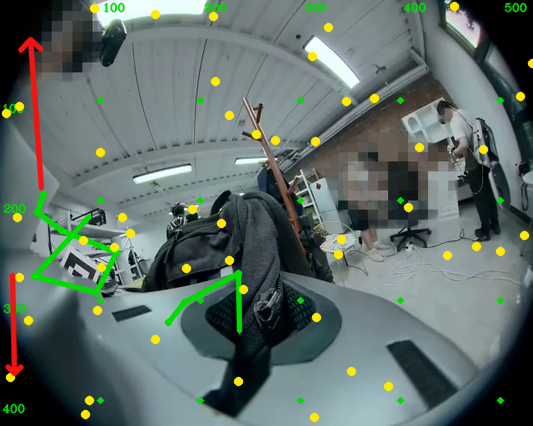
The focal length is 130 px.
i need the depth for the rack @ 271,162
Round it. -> 0.5 m
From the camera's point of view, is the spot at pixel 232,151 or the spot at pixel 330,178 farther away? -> The spot at pixel 330,178
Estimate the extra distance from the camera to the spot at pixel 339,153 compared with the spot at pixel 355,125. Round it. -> 0.6 m
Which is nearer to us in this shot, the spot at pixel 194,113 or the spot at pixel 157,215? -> The spot at pixel 194,113
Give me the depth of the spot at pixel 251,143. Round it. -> 2.7 m
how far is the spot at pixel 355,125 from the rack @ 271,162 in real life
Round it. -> 3.2 m
